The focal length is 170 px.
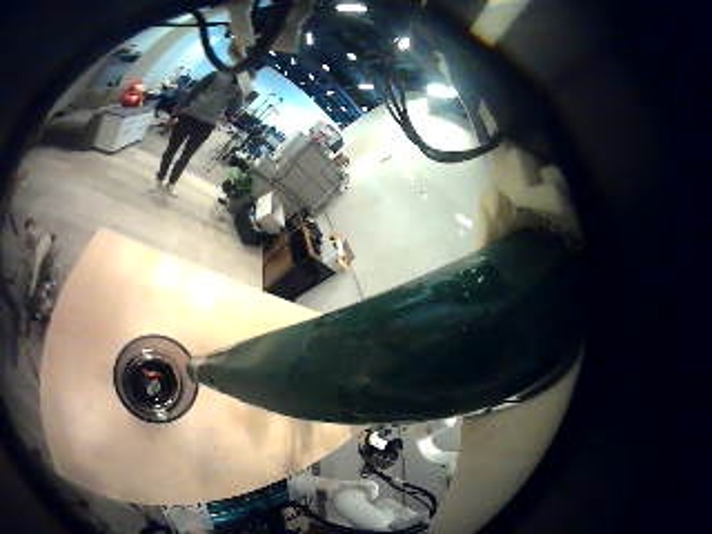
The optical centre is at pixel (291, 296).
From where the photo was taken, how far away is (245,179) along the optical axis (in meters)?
1.44

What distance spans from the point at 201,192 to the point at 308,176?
1396 millimetres

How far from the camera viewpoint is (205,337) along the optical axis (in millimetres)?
472

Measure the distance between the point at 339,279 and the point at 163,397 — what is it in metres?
1.66

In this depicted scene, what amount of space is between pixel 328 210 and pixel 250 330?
2.11 metres

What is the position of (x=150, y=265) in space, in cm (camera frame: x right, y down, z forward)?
(-44.1, -9.4, 42.2)

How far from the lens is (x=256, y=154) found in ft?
8.92

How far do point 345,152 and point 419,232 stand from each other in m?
1.88

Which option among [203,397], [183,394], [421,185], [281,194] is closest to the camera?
[183,394]

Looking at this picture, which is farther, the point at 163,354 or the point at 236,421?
the point at 236,421

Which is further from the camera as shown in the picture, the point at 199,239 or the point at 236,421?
the point at 199,239

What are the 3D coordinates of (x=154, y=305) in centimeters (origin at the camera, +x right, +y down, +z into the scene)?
(-38.7, 2.9, 39.2)

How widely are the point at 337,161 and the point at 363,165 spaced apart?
1.541ft

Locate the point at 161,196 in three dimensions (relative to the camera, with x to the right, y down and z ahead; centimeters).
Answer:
(-137.5, -105.8, 131.4)

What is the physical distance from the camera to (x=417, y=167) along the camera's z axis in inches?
49.18

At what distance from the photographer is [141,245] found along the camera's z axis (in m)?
0.42

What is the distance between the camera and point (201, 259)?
1.44 metres

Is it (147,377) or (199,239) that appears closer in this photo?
(147,377)

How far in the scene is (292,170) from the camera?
66.48 inches

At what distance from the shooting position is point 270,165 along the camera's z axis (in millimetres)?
1588

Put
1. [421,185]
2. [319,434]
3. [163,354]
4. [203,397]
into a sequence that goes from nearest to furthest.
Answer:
[163,354] < [203,397] < [319,434] < [421,185]

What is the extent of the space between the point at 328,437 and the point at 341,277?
1399 millimetres

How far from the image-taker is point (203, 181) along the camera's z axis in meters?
1.93
